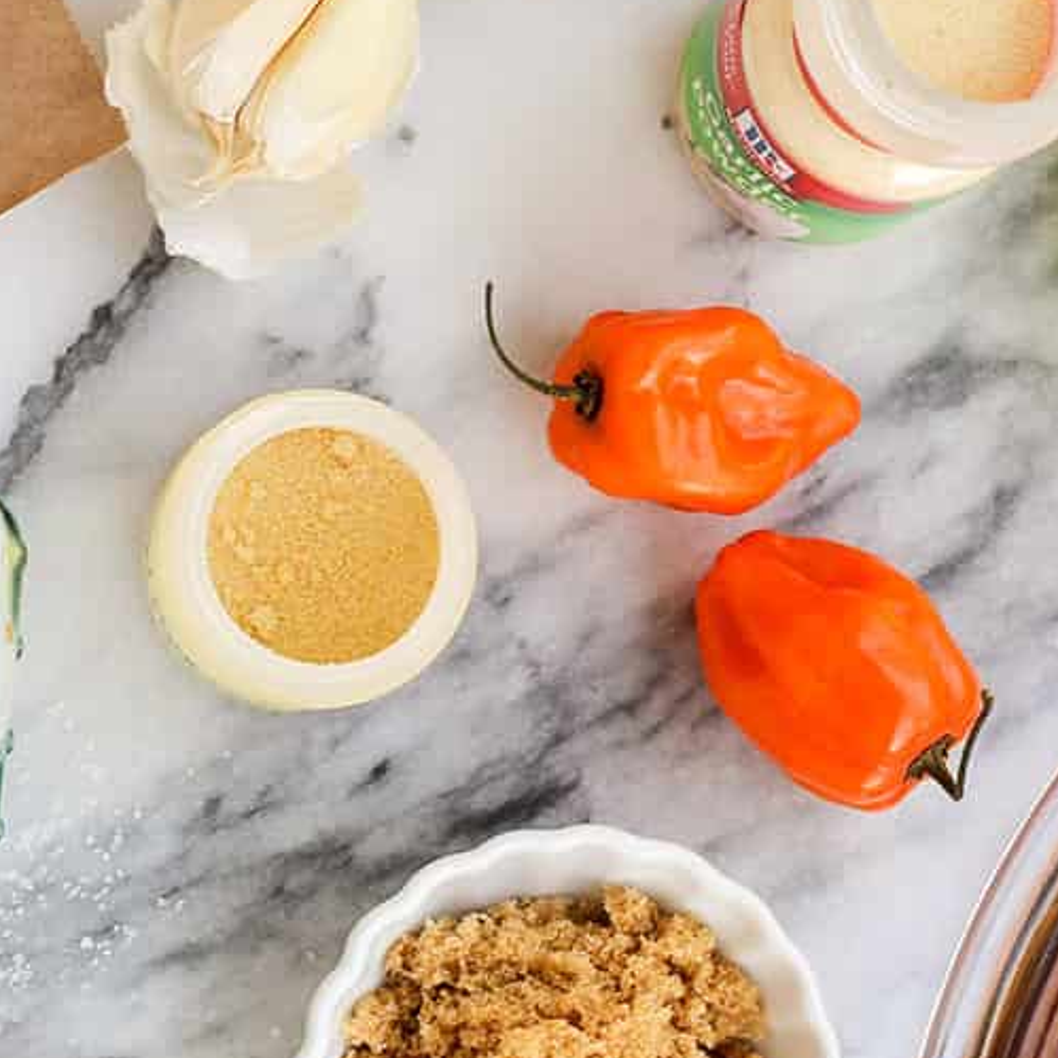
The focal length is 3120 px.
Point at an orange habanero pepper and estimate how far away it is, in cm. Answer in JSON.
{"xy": [688, 406], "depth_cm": 42.6}
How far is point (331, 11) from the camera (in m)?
0.409
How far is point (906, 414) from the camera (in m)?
0.455
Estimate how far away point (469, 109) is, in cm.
44.9
